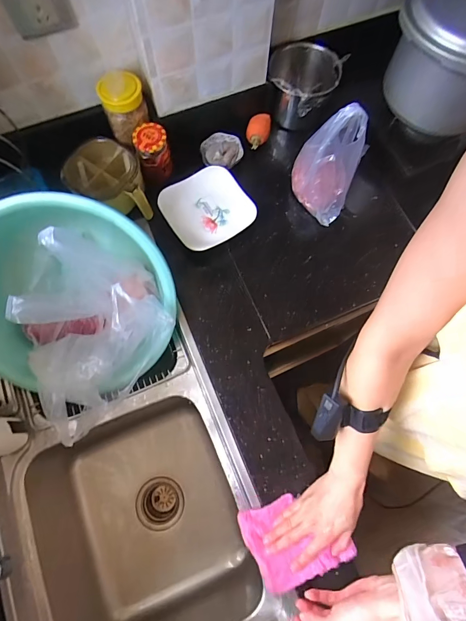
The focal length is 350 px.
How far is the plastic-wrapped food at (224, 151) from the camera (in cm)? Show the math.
Endpoints: (199, 150), (243, 150)
Real size ≈ 9.8 cm
Apparent size = 243 − 199 = 44 px
Depth = focal length × real size ÷ apparent size = 350 × 9.8 ÷ 44 = 78.0 cm
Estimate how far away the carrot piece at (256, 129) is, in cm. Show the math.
Endpoints: (259, 113), (255, 149)
Real size ≈ 8.2 cm
Apparent size = √((259 − 255)² + (149 − 113)²) = 36 px
Depth = focal length × real size ÷ apparent size = 350 × 8.2 ÷ 36 = 79.7 cm
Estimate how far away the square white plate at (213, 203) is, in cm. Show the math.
Endpoints: (172, 230), (240, 185)
Real size ≈ 17.1 cm
Apparent size = √((240 − 172)² + (230 − 185)²) = 82 px
Depth = focal length × real size ÷ apparent size = 350 × 17.1 ÷ 82 = 73.0 cm
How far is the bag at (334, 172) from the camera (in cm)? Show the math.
Endpoints: (353, 102), (309, 213)
Real size ≈ 23.1 cm
Apparent size = √((353 − 309)² + (213 − 102)²) = 119 px
Depth = focal length × real size ÷ apparent size = 350 × 23.1 ÷ 119 = 67.9 cm
